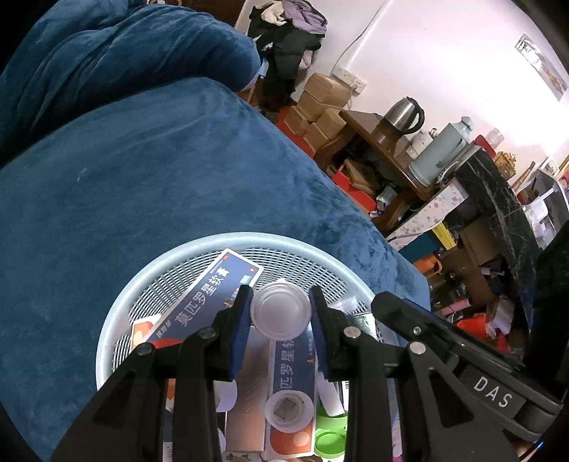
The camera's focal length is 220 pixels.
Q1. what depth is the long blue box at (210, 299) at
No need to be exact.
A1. Looks like 141 mm.

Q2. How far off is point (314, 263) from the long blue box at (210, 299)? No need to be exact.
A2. Straight line: 108 mm.

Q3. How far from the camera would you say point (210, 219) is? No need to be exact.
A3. It's about 282 mm away.

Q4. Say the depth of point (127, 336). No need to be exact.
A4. Roughly 128 mm.

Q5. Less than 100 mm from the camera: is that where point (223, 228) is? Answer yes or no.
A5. No

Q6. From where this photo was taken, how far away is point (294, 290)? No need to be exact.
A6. The camera is 117 mm from point (294, 290).

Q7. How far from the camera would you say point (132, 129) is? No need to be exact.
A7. It's 311 mm away.

